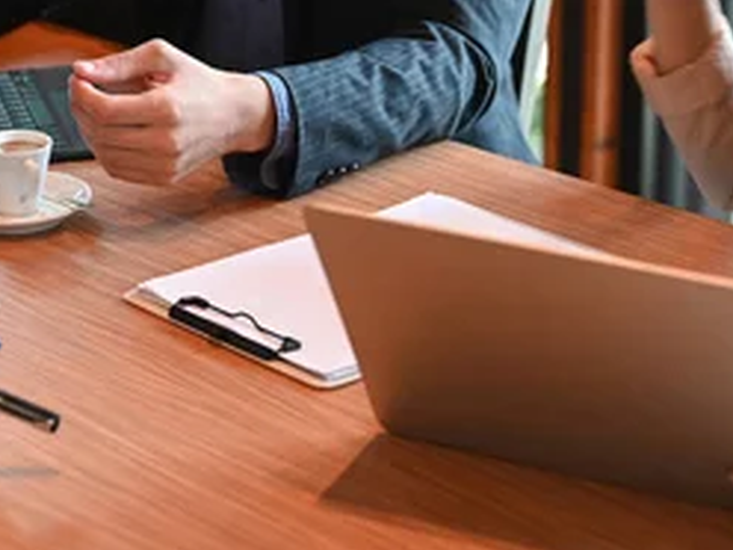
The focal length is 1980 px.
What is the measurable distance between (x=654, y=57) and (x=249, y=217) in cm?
43

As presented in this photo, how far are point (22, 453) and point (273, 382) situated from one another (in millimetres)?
193

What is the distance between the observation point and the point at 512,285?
1149 millimetres

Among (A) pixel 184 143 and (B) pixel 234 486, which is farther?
(A) pixel 184 143

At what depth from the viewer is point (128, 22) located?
2331 millimetres

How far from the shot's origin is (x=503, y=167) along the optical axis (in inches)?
68.3

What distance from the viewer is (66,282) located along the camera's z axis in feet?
4.94

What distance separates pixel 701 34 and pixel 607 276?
739mm

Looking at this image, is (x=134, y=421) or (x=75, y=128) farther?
(x=75, y=128)

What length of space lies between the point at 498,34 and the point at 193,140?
15.8 inches

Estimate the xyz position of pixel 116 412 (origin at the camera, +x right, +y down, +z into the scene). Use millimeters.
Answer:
(-167, 92, 1317)

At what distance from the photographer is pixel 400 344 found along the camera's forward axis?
1231mm

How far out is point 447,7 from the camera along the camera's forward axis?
6.05 feet

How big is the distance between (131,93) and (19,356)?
326mm

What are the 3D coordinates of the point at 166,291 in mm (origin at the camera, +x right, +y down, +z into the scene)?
(-149, 12, 1477)

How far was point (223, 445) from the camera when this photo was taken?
1283mm

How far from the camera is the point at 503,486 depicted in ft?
4.07

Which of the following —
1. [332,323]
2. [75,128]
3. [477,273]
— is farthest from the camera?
[75,128]

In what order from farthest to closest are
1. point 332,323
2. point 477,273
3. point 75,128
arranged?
1. point 75,128
2. point 332,323
3. point 477,273

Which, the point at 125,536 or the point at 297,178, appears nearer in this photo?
the point at 125,536

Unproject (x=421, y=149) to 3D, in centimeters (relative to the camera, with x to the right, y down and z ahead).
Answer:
(5, -11, 178)

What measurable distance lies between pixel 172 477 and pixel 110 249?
366 mm

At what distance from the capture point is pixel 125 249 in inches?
61.7
